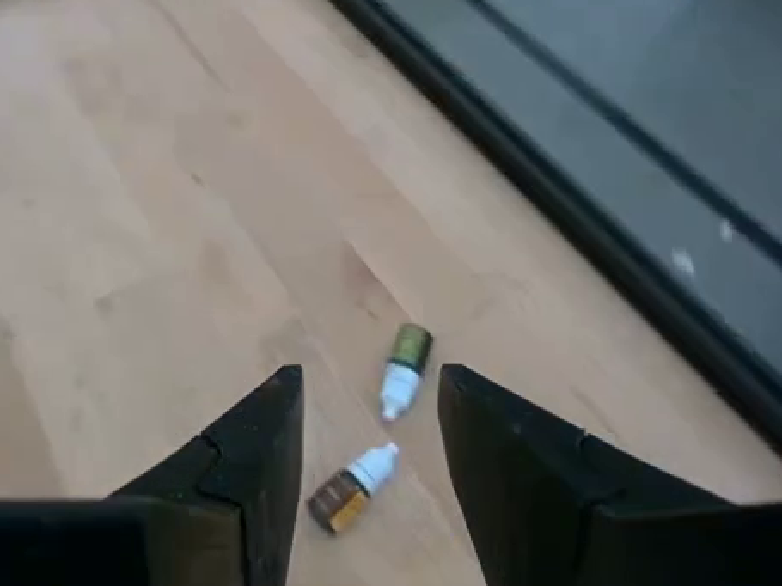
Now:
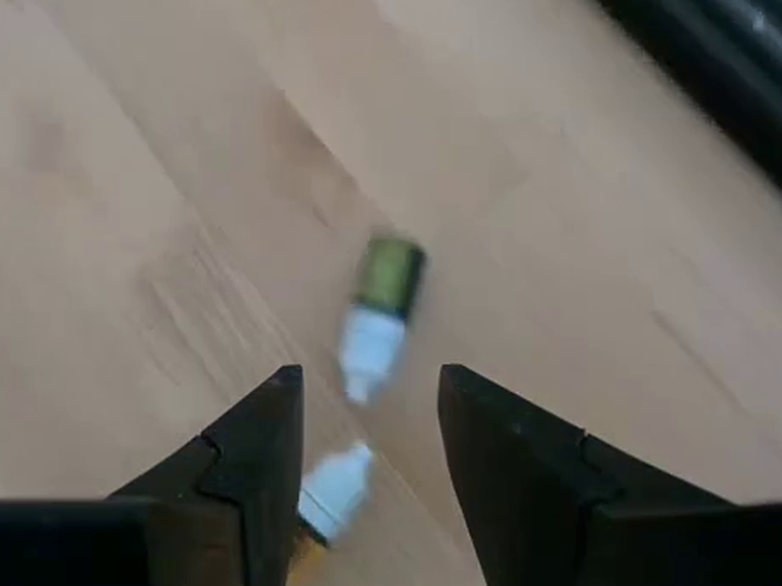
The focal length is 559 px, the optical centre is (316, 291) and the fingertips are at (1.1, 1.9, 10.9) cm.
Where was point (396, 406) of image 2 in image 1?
[413, 423]
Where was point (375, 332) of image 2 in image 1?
[402, 378]
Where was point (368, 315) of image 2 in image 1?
[398, 368]
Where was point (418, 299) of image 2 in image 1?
[428, 366]
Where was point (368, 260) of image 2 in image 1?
[399, 338]
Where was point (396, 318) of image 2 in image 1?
[415, 372]
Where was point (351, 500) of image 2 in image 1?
[383, 475]
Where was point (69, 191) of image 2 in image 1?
[222, 290]
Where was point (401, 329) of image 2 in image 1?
[418, 378]
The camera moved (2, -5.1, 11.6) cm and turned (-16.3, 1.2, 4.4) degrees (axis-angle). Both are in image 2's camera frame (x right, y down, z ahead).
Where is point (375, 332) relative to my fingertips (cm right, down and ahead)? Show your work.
Match in image 1: (402, 378)
Lens distortion: small
With the camera's turn undone = (402, 378) rotated by (16.3, -1.2, -4.4) degrees = (390, 212)
Parallax in y = 212 - 332 = -120 px
Pixels from centre = 212 - 291 = -79 px
Depth = (focal length × move down - pixels from centre × move ahead) / parallax = (559 × (-5.1) - (-79) × 11.6) / (-120) = (-2850.9 - (-916.4)) / (-120) = -1934.5 / (-120) = 16.1 cm
Right of the camera = (x - centre x) × depth / focal length = (375 - 316) × 16.1 / 559 = 1.7 cm
Down from the camera = (y - centre y) × depth / focal length = (332 - 291) × 16.1 / 559 = 1.2 cm
Offset = (right, down, depth) - fingertips = (1.7, 1.2, 16.1) - (1.1, 1.9, 10.9) = (0.6, -0.7, 5.2) cm
Would the fingertips close on that exact spot? no
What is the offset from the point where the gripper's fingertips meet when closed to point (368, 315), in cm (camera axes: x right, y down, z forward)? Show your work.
Match in image 1: (398, 368)
Lens distortion: small
With the camera's turn undone = (398, 368) rotated by (16.3, -1.2, -4.4) degrees = (386, 202)
Parallax in y = 202 - 315 = -113 px
Pixels from centre = 202 - 291 = -89 px
Depth = (focal length × move down - pixels from centre × move ahead) / parallax = (559 × (-5.1) - (-89) × 11.6) / (-113) = (-2850.9 - (-1032.4)) / (-113) = -1818.5 / (-113) = 16.1 cm
Right of the camera = (x - centre x) × depth / focal length = (368 - 316) × 16.1 / 559 = 1.5 cm
Down from the camera = (y - centre y) × depth / focal length = (315 - 291) × 16.1 / 559 = 0.7 cm
Offset = (right, down, depth) - fingertips = (1.5, 0.7, 16.1) - (1.1, 1.9, 10.9) = (0.4, -1.2, 5.2) cm
Would the fingertips close on that exact spot? no
